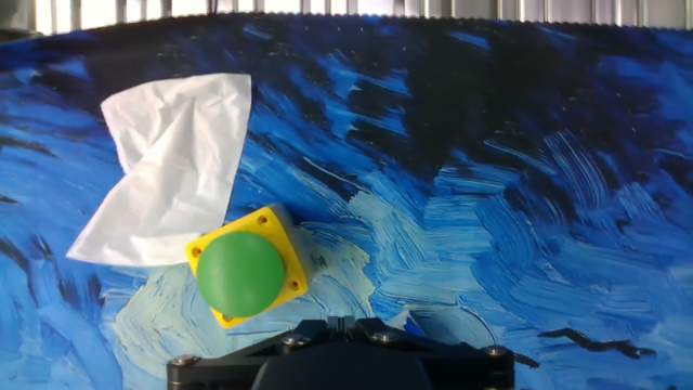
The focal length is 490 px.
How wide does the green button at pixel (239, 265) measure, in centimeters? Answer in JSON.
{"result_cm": 5.8}
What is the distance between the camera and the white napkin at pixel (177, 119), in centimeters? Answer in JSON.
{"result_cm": 41.2}
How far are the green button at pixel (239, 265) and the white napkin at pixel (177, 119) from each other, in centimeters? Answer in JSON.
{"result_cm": 15.6}
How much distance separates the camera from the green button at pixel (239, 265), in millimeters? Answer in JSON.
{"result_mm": 327}
